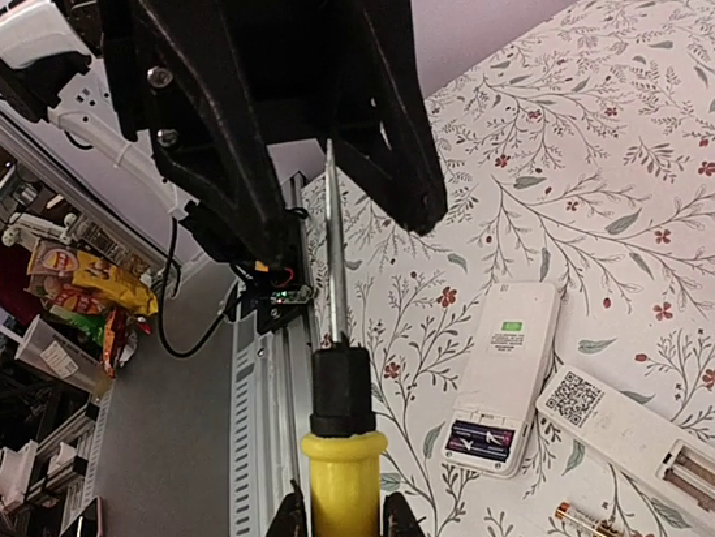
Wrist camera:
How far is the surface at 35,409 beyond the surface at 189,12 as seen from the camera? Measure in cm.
about 257.0cm
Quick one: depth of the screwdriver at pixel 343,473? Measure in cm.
about 8.1cm
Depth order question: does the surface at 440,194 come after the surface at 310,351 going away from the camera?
no
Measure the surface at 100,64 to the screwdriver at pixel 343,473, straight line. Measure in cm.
about 47.3cm
